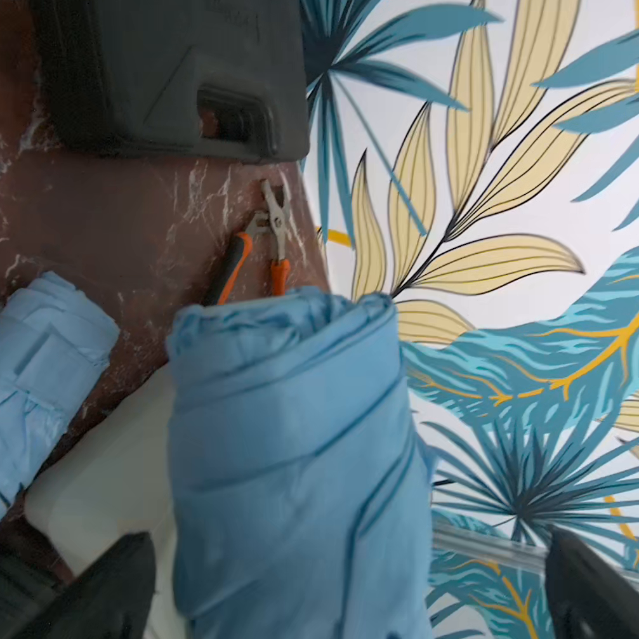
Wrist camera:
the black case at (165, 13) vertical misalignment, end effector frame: 12.3 centimeters up
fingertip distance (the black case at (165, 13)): 30.7 centimeters
